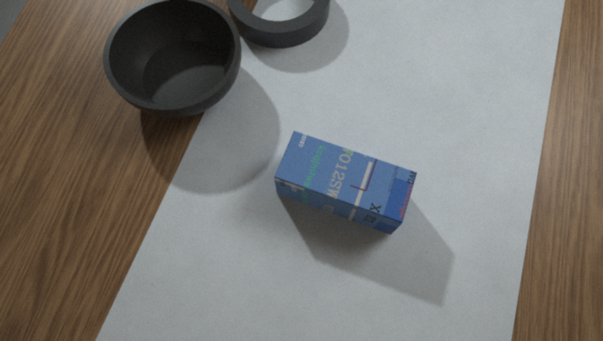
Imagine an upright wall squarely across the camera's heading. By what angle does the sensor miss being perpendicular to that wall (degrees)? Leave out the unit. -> 20
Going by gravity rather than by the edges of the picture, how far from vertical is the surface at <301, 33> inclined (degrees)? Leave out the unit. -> 0
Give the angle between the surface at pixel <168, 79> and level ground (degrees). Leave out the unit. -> 0
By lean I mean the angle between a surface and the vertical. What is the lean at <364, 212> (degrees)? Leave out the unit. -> 1
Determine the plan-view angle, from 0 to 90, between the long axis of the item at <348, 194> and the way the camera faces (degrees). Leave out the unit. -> 70
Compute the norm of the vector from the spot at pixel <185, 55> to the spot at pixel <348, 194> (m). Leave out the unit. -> 0.21
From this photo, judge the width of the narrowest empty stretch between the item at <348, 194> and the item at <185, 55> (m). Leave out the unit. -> 0.07
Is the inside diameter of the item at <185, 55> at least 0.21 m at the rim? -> No
